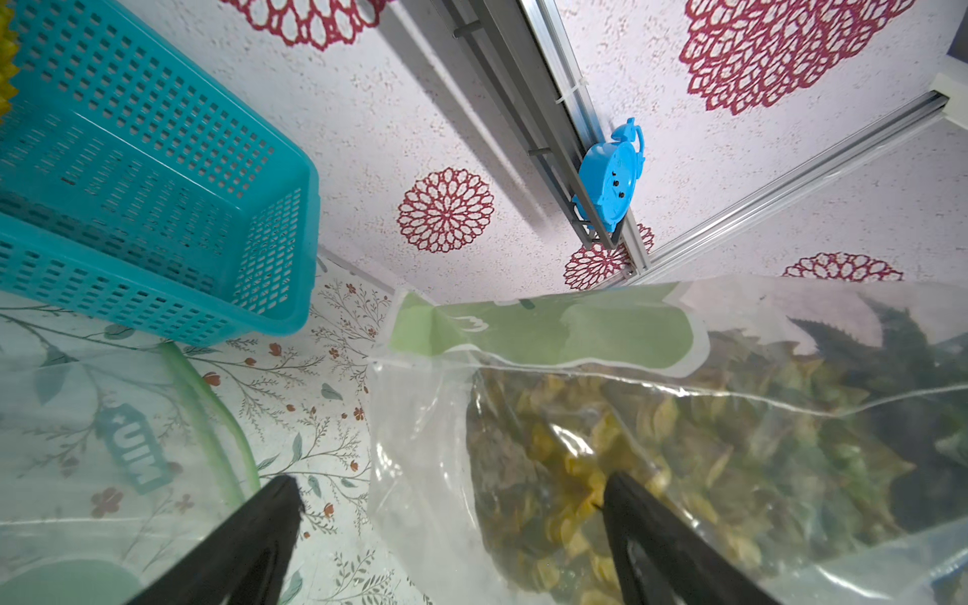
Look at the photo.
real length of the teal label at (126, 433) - 63 millimetres
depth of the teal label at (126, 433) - 244 millimetres
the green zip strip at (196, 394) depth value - 290 millimetres
